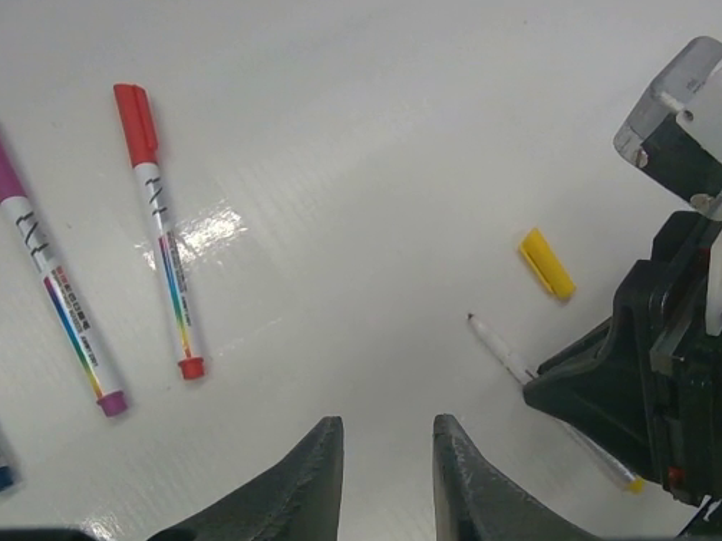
[request] If the arm jogs its gripper a bit to the left in the camera image, does that move it away from or toward the yellow cap at <534, 248>?
[reply] away from
[request] To keep a napkin apart from the yellow cap at <534, 248>, which side of the photo, left or right, should it be placed on?
[reply] left
